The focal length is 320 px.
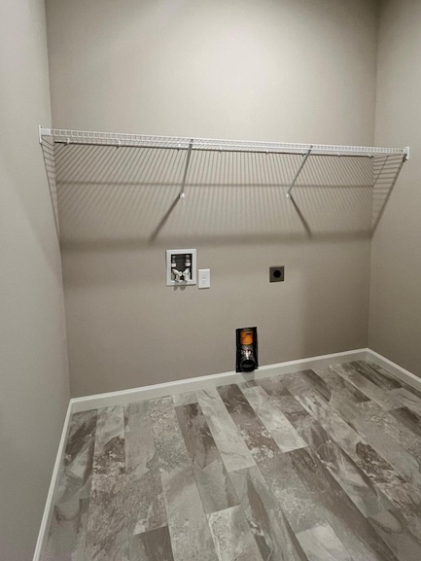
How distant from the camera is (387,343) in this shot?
2188 mm

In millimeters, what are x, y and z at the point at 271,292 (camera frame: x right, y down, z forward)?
(401, 53, 2064)

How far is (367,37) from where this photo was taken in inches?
72.1

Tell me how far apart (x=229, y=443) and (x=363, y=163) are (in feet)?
6.09

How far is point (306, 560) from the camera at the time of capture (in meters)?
1.14

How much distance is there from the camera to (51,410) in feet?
4.60

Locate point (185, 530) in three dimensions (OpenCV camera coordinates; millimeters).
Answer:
(-82, 855, 1257)

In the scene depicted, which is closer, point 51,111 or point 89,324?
point 51,111

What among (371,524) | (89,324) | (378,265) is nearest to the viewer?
(371,524)

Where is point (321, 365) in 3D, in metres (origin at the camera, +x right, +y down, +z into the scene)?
(0.78, 0.56, 2.28)

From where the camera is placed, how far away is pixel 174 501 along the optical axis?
136cm

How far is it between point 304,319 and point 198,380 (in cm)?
79

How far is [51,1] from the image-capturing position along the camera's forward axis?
1375 millimetres

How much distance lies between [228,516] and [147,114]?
1.81 metres

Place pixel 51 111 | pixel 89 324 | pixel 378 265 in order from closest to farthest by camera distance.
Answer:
pixel 51 111
pixel 89 324
pixel 378 265

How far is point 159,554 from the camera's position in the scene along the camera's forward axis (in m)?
1.19

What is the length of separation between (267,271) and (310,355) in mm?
696

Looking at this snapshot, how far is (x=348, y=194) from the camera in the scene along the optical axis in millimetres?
2047

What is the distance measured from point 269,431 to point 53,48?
85.4 inches

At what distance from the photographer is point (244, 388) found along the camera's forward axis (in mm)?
2088

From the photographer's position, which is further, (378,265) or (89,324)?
(378,265)

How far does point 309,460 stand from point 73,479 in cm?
101

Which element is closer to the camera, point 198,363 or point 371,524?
point 371,524
